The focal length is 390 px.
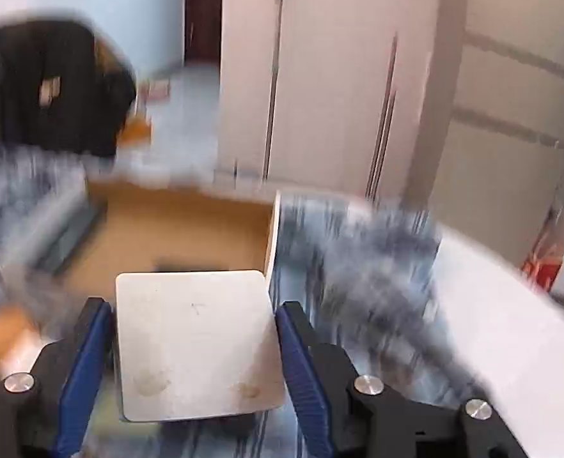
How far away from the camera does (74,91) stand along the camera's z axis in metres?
1.32

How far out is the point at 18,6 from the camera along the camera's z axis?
1620 millimetres

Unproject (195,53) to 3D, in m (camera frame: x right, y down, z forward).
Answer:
(-0.940, -2.057, 4.209)

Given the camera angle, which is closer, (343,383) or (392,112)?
(343,383)

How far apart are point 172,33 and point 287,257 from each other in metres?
4.21

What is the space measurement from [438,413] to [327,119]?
175.7 cm

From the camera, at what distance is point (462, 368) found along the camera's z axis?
0.29 metres

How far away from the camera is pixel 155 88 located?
10.428 ft

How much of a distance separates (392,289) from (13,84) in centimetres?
159.2

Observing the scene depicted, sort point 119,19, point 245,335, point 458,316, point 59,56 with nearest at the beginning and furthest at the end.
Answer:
point 245,335
point 458,316
point 59,56
point 119,19

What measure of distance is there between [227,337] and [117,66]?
1.57 meters

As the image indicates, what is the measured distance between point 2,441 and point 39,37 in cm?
166.4

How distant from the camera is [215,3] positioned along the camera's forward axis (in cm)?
385.9

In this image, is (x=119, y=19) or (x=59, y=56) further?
(x=119, y=19)

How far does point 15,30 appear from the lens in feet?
3.78

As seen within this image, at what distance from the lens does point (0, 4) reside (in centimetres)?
148.3

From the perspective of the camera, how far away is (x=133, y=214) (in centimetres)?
43.4

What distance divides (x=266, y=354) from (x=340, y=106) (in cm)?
171.3

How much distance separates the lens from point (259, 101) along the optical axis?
68.94 inches

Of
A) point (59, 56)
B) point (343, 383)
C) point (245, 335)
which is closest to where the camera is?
point (343, 383)

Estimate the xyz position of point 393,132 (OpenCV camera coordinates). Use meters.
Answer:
(0.525, -0.426, 1.718)

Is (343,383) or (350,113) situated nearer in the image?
(343,383)

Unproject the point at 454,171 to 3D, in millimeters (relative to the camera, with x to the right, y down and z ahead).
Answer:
(619, -189, 1289)
